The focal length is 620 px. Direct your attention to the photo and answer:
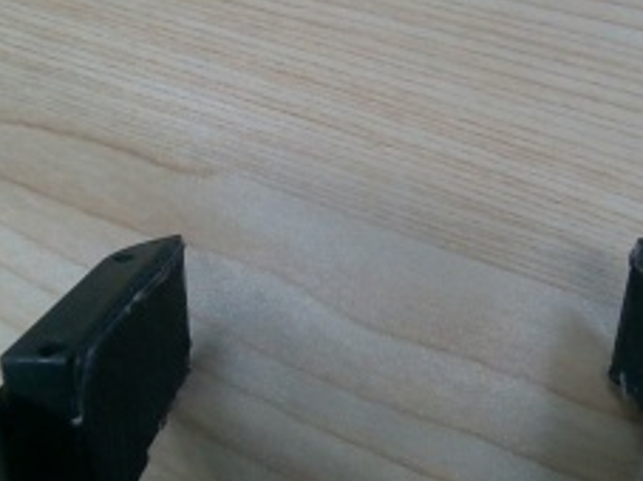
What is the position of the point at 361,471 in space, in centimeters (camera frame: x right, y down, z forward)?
(0.6, 3.6, 9.6)

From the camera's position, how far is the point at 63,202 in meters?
0.122

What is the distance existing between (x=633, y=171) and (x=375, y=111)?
0.054 metres

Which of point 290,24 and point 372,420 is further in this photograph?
point 290,24

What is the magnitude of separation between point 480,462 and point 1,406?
2.69 inches

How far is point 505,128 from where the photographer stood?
0.418 feet

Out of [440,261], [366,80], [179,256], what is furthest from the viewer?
[366,80]

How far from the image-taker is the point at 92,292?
0.249 ft

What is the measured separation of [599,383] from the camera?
0.101m

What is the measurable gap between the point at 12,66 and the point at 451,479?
0.126m

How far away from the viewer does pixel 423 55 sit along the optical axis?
13.8 centimetres

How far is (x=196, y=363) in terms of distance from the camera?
0.105m

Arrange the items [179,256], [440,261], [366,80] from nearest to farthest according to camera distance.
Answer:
1. [179,256]
2. [440,261]
3. [366,80]

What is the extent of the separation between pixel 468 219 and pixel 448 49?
0.045 metres

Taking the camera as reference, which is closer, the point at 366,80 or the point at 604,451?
the point at 604,451

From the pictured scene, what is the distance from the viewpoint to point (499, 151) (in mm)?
125

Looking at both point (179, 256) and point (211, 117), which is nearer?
point (179, 256)

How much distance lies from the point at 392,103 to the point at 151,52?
56 mm

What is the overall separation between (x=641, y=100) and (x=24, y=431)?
0.425 ft

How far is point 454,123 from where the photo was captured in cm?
12.9

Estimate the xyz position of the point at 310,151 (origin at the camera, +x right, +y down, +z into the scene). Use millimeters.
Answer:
(-2, -18, 126)

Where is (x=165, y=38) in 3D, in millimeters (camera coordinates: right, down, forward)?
(-36, -46, 143)

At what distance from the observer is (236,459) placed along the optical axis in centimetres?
9.7
